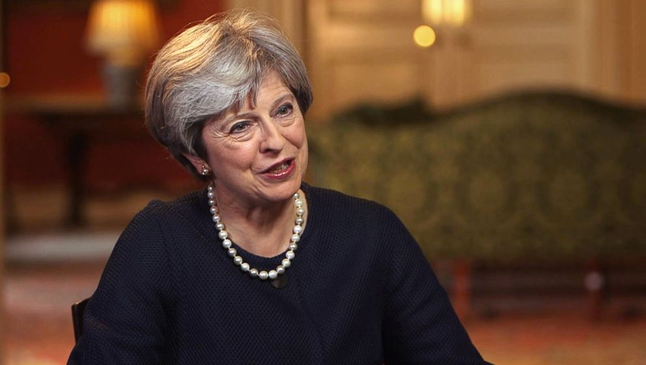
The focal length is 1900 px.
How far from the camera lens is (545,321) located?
29.4 feet

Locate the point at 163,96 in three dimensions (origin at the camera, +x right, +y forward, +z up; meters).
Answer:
(-0.24, 2.87, 0.13)

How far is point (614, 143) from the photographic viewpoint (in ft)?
27.9

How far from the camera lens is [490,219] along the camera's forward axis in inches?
341

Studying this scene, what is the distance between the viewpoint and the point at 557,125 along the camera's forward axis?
8.45m

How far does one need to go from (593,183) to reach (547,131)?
344mm

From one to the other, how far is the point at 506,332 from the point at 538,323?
346 millimetres

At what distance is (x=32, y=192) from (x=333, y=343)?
44.1 feet

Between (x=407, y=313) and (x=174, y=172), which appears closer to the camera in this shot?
(x=407, y=313)

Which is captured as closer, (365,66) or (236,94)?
(236,94)

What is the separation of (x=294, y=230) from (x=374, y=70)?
12.3 meters

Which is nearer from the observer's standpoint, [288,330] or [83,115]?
[288,330]

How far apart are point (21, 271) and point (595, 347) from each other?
5197 mm

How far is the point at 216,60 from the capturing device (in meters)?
2.78

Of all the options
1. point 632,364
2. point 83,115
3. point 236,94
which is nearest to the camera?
point 236,94

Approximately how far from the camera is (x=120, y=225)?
52.4 ft

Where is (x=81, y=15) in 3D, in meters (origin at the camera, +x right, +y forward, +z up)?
(-2.03, 15.93, 1.40)

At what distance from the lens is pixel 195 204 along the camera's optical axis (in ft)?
10.3

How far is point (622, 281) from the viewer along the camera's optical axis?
10444 mm

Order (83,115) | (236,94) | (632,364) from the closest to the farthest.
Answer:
(236,94), (632,364), (83,115)

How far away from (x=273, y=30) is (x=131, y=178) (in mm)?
13481

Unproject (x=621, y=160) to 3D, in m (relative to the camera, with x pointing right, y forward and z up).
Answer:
(1.34, 8.55, 0.10)

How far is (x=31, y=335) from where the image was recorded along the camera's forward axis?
867 cm
